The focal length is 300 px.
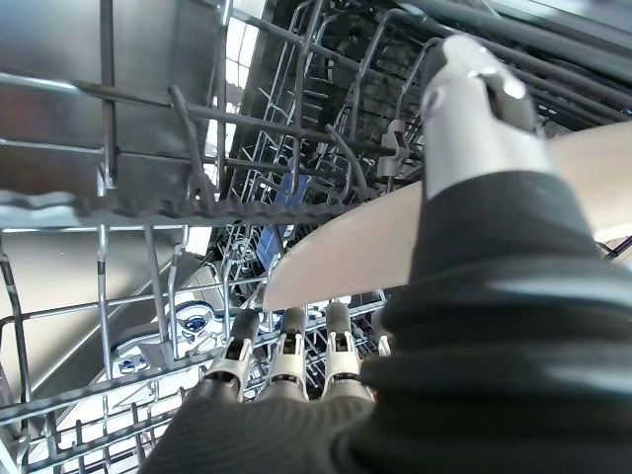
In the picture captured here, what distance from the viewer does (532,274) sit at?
47mm

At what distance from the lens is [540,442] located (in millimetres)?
40

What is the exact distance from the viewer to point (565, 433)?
0.04m

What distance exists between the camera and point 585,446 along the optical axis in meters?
0.04

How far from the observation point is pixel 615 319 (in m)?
0.04

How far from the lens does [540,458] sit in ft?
0.13

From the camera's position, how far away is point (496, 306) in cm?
4.8

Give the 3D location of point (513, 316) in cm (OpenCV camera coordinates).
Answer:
(3.2, 1.2, 4.7)

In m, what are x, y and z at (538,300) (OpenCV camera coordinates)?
(0.035, 0.009, 0.046)

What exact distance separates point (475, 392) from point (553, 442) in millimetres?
10

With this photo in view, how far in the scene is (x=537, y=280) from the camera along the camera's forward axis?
0.151 ft

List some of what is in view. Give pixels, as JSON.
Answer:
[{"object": "plate", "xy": [336, 262]}]
